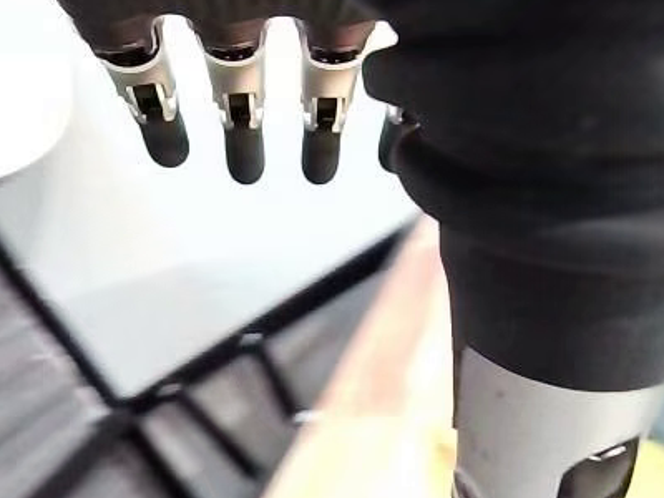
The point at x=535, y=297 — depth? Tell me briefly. Along the camera's viewing axis, the point at x=535, y=297 is 8.0cm out.
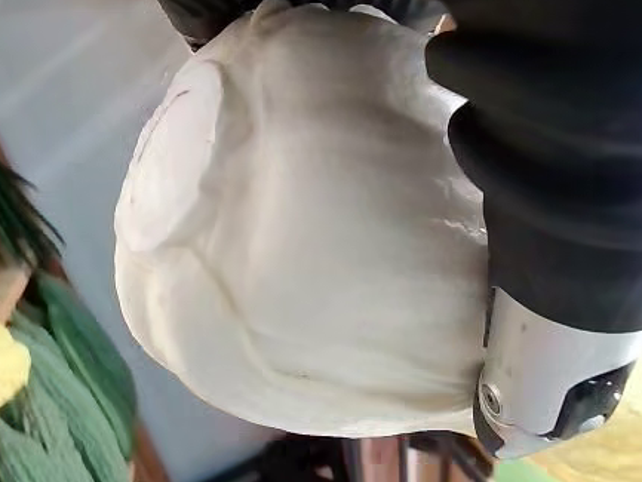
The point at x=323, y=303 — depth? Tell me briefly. Along the camera's viewing axis, the point at x=323, y=303 is 12.7cm out.
